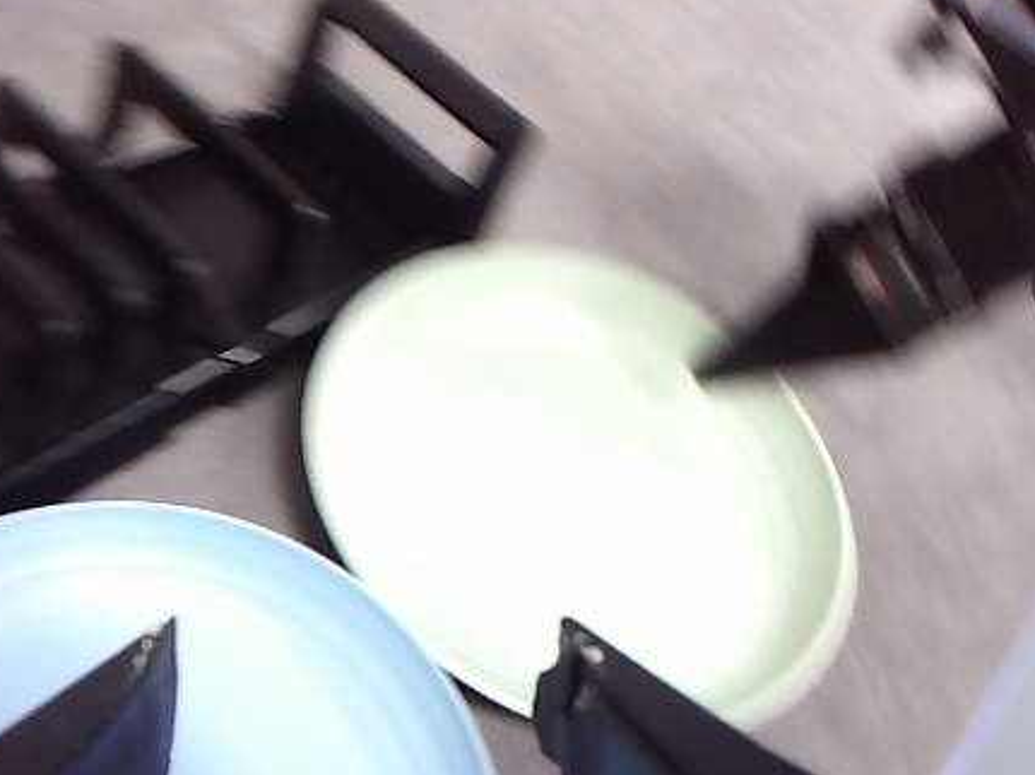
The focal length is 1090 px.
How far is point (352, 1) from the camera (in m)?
0.450
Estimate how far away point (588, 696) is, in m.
0.110
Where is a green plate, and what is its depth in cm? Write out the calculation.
Pixel: (523, 460)
Opposite edges: (372, 285), (791, 703)
Span in the image = √((791 − 372)² + (703 − 285)²) = 592 px
Actual span ≈ 20.9 cm
Depth = focal length × actual span / span in the image = 1090 × 20.9 / 592 = 38.5 cm
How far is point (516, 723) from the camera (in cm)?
35.0
